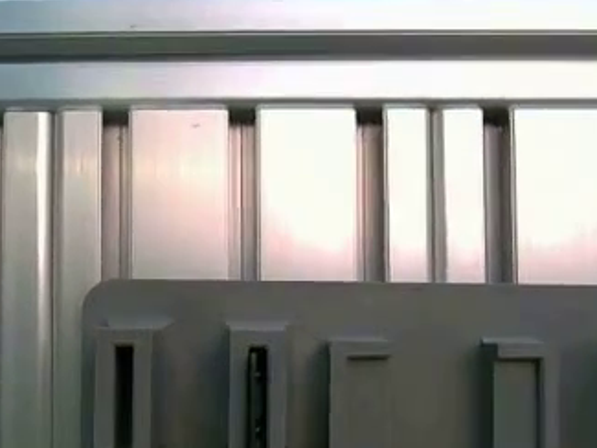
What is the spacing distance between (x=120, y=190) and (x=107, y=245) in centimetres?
1.8

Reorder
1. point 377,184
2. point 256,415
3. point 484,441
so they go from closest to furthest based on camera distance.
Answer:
point 256,415 < point 484,441 < point 377,184

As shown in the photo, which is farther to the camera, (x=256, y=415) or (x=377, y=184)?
(x=377, y=184)

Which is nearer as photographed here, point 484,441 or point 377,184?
point 484,441

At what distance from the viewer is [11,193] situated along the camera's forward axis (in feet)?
0.727

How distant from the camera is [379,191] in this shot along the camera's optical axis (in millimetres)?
236

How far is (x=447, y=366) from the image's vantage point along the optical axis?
219 mm

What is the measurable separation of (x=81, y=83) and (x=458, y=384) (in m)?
0.148

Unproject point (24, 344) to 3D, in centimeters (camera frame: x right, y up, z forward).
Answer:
(-8.4, -3.7, 21.5)

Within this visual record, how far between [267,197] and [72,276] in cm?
6.5

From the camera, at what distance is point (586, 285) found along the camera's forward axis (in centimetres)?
22.8

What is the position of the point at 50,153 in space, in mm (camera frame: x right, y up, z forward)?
(-78, 22, 225)

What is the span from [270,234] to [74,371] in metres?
0.074

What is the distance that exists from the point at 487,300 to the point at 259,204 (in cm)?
7.4

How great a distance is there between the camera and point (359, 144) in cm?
23.9

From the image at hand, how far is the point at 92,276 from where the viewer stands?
0.720ft

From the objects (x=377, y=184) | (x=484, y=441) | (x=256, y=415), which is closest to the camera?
(x=256, y=415)

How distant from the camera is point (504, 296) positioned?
0.735ft

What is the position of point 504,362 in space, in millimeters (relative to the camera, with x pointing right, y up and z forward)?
(59, -40, 213)

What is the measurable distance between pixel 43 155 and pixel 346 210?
0.096 meters

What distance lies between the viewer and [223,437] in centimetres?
21.0

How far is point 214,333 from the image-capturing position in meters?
0.214

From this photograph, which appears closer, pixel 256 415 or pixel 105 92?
pixel 256 415
